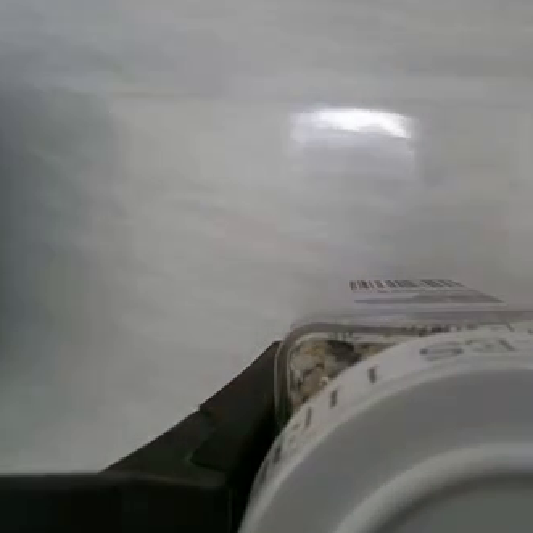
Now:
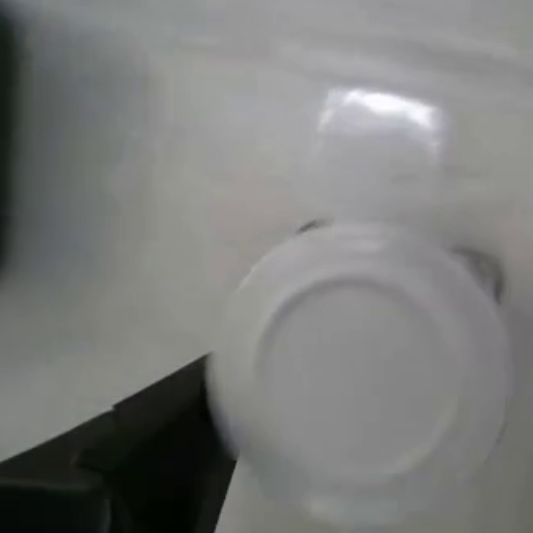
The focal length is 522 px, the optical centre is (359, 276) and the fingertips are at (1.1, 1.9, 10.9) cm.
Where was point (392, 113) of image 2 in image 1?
[365, 129]
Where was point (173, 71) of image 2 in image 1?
[136, 120]
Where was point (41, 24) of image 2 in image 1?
out of view
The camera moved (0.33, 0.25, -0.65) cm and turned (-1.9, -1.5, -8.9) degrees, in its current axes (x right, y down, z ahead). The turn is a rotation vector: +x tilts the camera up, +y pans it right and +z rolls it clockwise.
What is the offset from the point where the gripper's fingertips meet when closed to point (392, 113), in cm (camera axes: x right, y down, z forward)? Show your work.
Same point in image 1: (365, 129)
Lens distortion: small
Without the rotation = (365, 129) rotated by (1.9, 1.5, 8.9) degrees = (403, 114)
Disparity in x = 403 - 392 = 11 px
Pixels from centre = 403 - 359 = 44 px
Depth = (focal length * move right - pixels from centre * move ahead) / disparity = (522 * 0.33 - 44 * (-0.65)) / 11 = (172.26 - (-28.6)) / 11 = 200.86 / 11 = 18.3 cm
Right of the camera = (x - centre x) * depth / focal length = (392 - 359) * 18.3 / 522 = 1.2 cm
Down from the camera = (y - centre y) * depth / focal length = (113 - 276) * 18.3 / 522 = -5.7 cm
Offset = (right, down, depth) - fingertips = (1.2, -5.7, 18.3) - (1.1, 1.9, 10.9) = (0.1, -7.6, 7.4) cm
If I closed now, would that point be between the fingertips? no
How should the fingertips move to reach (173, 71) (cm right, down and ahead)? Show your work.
Same point in image 1: (136, 120)
Lens distortion: small
Without the rotation = (136, 120) rotated by (1.9, 1.5, 8.9) degrees = (178, 71)
Disparity in x = 178 - 173 = 5 px, too small to triangulate
Depth by eye: about 19.1 cm
Right of the camera = (x - centre x) * depth / focal length = (173 - 359) * 19.1 / 522 = -6.8 cm
Down from the camera = (y - centre y) * depth / focal length = (71 - 276) * 19.1 / 522 = -7.5 cm
Offset = (right, down, depth) - fingertips = (-6.8, -7.5, 19.1) - (1.1, 1.9, 10.9) = (-7.9, -9.4, 8.2) cm
If I closed now, would that point be between the fingertips? no
